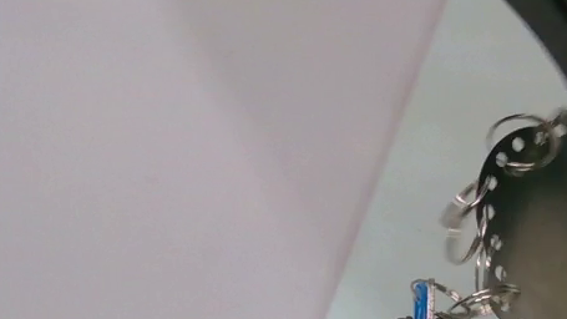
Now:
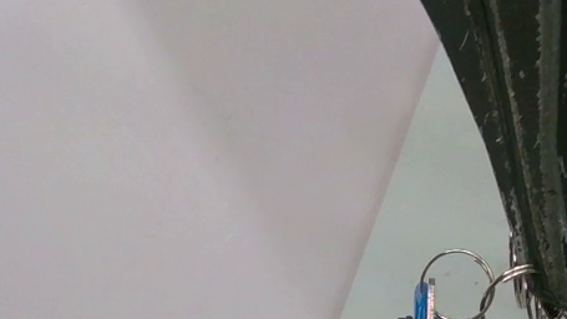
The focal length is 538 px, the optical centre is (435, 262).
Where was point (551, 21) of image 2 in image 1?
moved
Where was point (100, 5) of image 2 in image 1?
out of view
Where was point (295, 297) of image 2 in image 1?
[291, 267]
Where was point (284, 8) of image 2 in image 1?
out of view
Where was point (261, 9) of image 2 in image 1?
out of view
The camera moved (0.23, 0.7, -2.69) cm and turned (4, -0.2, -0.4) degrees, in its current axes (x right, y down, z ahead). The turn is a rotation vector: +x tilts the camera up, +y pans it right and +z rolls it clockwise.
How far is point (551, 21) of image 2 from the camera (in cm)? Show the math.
In image 1: it moved, so can't triangulate
Estimated depth ~ 10.4 cm
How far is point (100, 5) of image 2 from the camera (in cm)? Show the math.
In image 1: out of view, so can't triangulate
Estimated depth ~ 54.0 cm
